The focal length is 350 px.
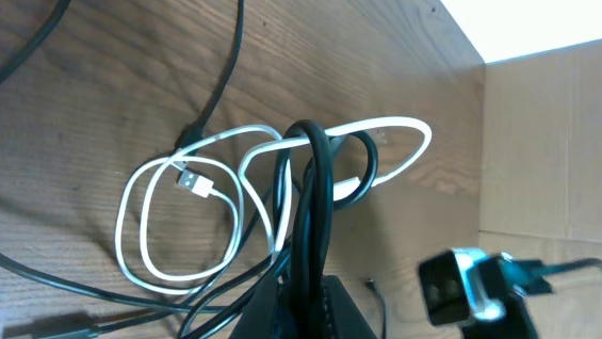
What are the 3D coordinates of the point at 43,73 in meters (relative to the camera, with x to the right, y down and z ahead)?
(-0.147, -0.055, 0.196)

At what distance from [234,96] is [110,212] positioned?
0.13m

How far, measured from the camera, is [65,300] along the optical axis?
7.97 inches

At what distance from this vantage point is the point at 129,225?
0.754 ft

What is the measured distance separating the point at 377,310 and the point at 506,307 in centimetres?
30.3

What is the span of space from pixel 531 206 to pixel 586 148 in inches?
6.08

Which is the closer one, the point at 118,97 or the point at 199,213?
the point at 118,97

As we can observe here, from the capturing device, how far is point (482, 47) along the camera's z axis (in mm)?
793

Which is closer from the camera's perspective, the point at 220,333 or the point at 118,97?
the point at 118,97

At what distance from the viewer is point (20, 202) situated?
0.616 feet

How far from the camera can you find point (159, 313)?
244mm

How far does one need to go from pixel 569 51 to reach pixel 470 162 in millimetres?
320

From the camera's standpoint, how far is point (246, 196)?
0.30m

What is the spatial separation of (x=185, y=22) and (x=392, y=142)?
0.33m

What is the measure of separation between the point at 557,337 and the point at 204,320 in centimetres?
74.3

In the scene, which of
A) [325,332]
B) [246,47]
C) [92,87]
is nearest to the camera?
[325,332]

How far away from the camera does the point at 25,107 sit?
0.19m

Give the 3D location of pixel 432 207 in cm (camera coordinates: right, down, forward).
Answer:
(22.8, 6.6, 60.1)

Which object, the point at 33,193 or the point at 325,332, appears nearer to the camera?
the point at 325,332

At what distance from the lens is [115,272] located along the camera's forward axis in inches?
8.77

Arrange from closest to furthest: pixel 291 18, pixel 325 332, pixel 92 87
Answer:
pixel 325 332, pixel 92 87, pixel 291 18

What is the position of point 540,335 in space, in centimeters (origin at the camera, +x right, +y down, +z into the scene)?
(48.8, 33.8, 69.1)

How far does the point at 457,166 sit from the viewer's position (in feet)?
2.30
